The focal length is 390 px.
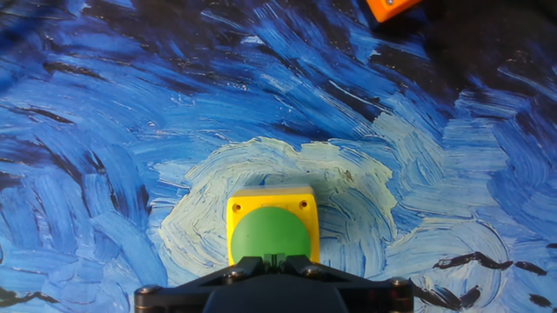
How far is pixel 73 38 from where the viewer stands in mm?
368

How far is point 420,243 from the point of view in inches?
14.27

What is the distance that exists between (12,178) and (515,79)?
475 millimetres

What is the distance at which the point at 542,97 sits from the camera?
35.0 cm

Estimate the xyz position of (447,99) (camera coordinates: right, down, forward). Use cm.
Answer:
(14.9, -4.8, 35.4)

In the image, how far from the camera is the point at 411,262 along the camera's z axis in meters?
0.364

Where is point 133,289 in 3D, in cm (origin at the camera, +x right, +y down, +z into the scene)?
(-14.1, 13.1, 37.8)

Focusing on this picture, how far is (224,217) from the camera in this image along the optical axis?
1.215ft

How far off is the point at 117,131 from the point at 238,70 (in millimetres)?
128

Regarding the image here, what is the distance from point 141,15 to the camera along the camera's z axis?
1.196 feet

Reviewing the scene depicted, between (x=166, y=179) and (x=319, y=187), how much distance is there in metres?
0.144

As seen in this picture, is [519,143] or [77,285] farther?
[77,285]

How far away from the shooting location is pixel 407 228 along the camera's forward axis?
0.362 m

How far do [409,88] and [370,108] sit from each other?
3.9cm

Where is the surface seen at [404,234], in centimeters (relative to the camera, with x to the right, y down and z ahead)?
(11.3, 7.5, 36.3)

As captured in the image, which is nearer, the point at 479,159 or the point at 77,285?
the point at 479,159

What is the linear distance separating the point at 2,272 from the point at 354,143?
0.365m

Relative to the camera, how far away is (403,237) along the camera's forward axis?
1.191 feet

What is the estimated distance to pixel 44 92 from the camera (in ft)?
1.221

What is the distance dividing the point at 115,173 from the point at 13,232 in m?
0.118
